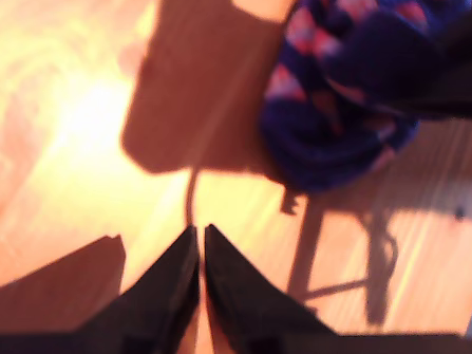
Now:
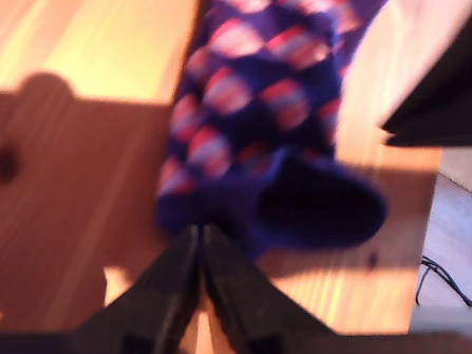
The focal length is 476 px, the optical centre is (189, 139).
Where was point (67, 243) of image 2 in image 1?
[181, 144]
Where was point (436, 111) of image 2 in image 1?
moved
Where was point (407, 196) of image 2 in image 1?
out of view
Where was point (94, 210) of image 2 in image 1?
[208, 118]
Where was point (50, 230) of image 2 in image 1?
[167, 130]
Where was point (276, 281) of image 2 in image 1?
[366, 216]
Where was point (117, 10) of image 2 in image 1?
out of view
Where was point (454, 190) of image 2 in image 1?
out of view
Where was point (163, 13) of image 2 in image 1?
out of view
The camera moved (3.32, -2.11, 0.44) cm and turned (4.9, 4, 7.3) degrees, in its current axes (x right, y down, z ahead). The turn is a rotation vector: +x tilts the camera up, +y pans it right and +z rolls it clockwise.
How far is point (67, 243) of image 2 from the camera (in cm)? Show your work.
In image 1: (181, 144)
Lens distortion: small
Corrected for the turn = (181, 144) rotated by (-4.9, -4, -7.3) degrees = (151, 188)
Shift in x = 151 − 67 = 84 px
Pixels from centre = 151 − 189 = -38 px
Depth = (focal length × move right − pixels from centre × move ahead) ÷ shift = (476 × 3.32 − (-38) × 0.44) ÷ 84 = (1580.32 − (-16.72)) ÷ 84 = 1597.04 ÷ 84 = 19.0 cm
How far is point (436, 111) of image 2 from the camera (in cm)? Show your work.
In image 1: it moved, so can't triangulate
Depth by eye ≈ 14.1 cm
